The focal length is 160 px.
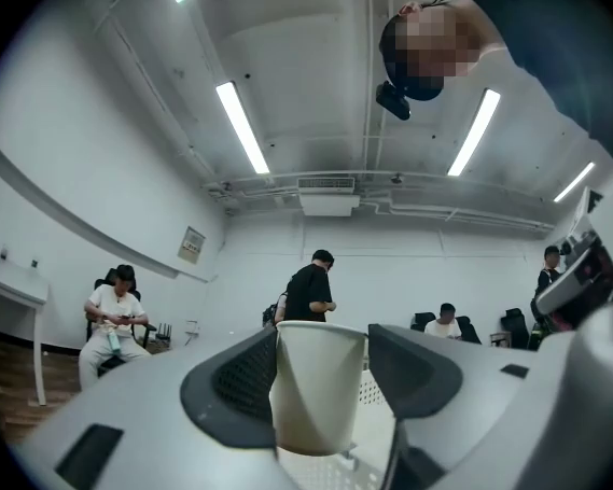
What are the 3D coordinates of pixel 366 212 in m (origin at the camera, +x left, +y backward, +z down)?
(-1.195, -3.080, -0.652)

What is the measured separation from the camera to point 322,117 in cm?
192.1

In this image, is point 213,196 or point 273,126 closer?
point 273,126

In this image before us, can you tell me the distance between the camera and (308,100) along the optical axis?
171.6cm

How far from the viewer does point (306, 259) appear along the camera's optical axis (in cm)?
289.9

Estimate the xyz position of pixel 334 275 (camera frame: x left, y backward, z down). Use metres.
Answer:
(-0.469, -2.679, 0.510)

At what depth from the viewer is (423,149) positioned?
84.67 inches

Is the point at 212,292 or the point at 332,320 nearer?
the point at 332,320

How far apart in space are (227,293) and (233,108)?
2837 mm

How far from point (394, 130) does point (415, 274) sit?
236.5 centimetres

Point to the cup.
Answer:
(316, 383)

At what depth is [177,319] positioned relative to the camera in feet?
7.19

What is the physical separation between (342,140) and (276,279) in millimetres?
2518

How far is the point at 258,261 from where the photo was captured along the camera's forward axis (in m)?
3.03

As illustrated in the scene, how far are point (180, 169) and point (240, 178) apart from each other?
1.05m

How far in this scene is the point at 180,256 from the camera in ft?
7.73

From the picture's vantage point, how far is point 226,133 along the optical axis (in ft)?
6.88

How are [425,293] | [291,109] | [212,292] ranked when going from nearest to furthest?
1. [291,109]
2. [425,293]
3. [212,292]
